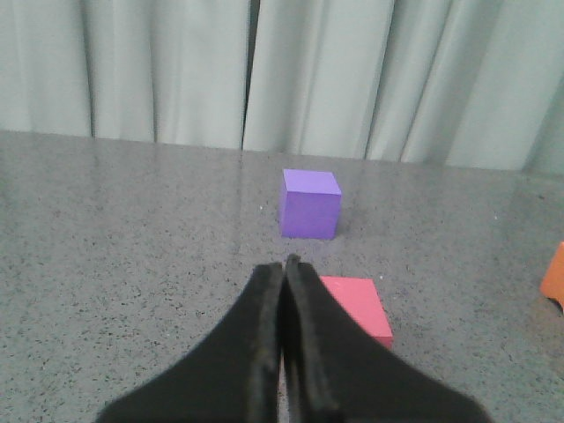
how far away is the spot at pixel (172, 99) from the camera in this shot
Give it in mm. 692 millimeters
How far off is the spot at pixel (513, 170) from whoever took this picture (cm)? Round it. 77 centimeters
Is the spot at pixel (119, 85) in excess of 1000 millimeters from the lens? no
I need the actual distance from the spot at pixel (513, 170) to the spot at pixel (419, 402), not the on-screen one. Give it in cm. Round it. 81 centimeters
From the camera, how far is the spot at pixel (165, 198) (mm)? 556 millimeters
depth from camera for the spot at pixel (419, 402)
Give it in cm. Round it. 6 centimeters
